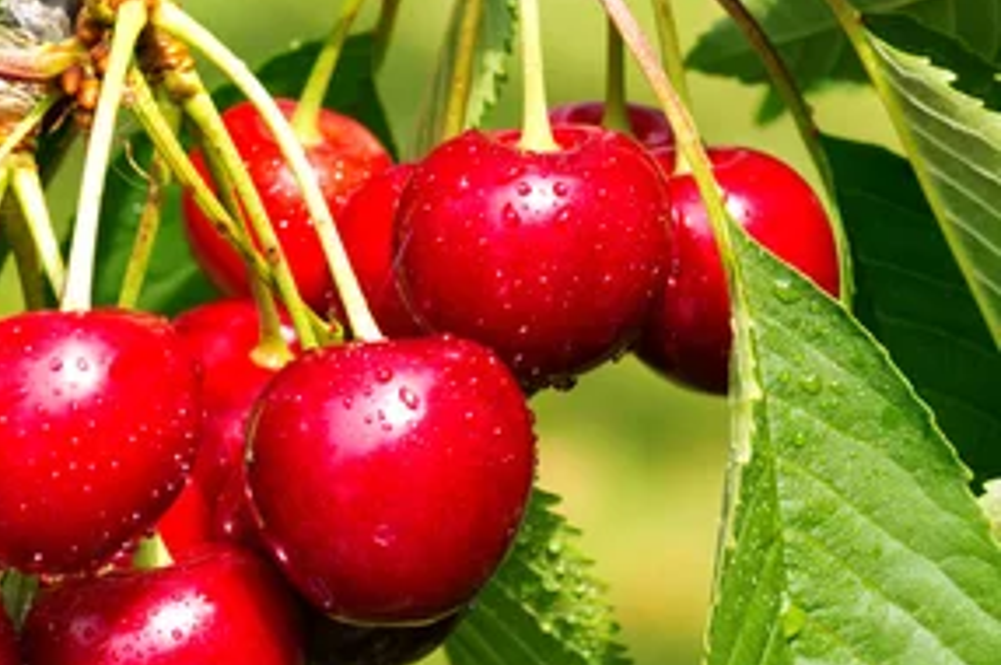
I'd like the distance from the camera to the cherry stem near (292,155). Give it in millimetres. About 324 mm.
